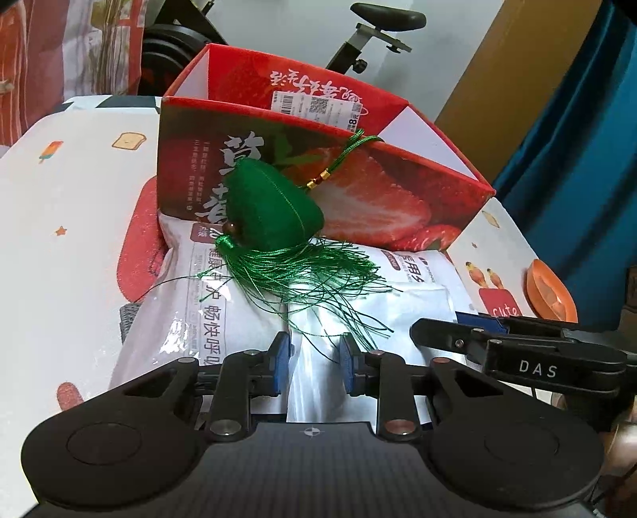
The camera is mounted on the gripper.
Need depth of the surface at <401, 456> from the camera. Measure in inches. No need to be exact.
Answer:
2in
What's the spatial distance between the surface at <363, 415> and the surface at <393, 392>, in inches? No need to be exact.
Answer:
3in
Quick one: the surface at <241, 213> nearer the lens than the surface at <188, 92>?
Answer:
yep
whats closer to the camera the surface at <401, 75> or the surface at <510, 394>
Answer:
the surface at <510, 394>
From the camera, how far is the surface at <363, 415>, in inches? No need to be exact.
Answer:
6in
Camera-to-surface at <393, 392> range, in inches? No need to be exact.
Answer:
3in
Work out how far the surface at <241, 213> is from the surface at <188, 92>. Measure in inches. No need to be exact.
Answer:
5in
